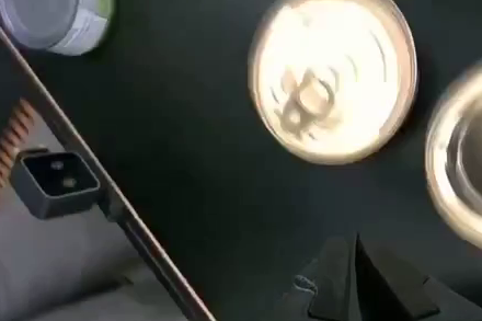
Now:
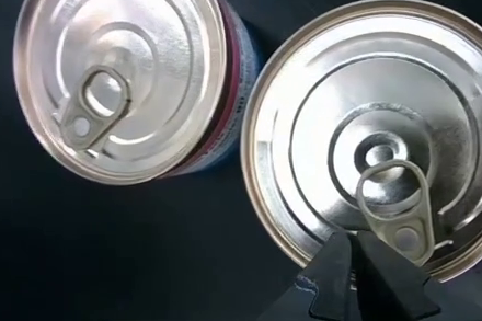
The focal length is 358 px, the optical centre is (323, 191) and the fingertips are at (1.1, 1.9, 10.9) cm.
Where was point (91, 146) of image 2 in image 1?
[300, 129]
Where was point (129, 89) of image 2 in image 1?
[334, 98]
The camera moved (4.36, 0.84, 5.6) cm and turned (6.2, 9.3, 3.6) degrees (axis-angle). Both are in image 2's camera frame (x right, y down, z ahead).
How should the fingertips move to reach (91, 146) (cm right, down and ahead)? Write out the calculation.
Same point in image 1: (300, 129)
Lens distortion: small
Corrected for the turn = (300, 129) rotated by (-6.2, -9.3, -3.6) degrees = (238, 171)
Shift in x = 238 - 91 = 147 px
Pixels from centre = 238 - 323 = -85 px
Depth = (focal length * move right - pixels from centre * move ahead) / shift = (358 * 4.36 - (-85) * 5.6) / 147 = (1560.88 - (-476)) / 147 = 2036.88 / 147 = 13.9 cm
Right of the camera = (x - centre x) * depth / focal length = (91 - 323) * 13.9 / 358 = -9.0 cm
Down from the camera = (y - centre y) * depth / focal length = (146 - 191) * 13.9 / 358 = -1.7 cm
Offset = (right, down, depth) - fingertips = (-9.0, -1.7, 13.9) - (1.1, 1.9, 10.9) = (-10.1, -3.6, 3.0) cm
Between the fingers? no
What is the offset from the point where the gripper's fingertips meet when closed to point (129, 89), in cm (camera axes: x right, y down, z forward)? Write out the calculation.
Same point in image 1: (334, 98)
Lens distortion: small
Corrected for the turn = (334, 98) rotated by (-6.2, -9.3, -3.6) degrees = (271, 139)
Shift in x = 271 - 129 = 142 px
Pixels from centre = 271 - 323 = -52 px
Depth = (focal length * move right - pixels from centre * move ahead) / shift = (358 * 4.36 - (-52) * 5.6) / 142 = (1560.88 - (-291.2)) / 142 = 1852.08 / 142 = 13.0 cm
Right of the camera = (x - centre x) * depth / focal length = (129 - 323) * 13.0 / 358 = -7.0 cm
Down from the camera = (y - centre y) * depth / focal length = (89 - 191) * 13.0 / 358 = -3.7 cm
Offset = (right, down, depth) - fingertips = (-7.0, -3.7, 13.0) - (1.1, 1.9, 10.9) = (-8.1, -5.6, 2.1) cm
Between the fingers? no
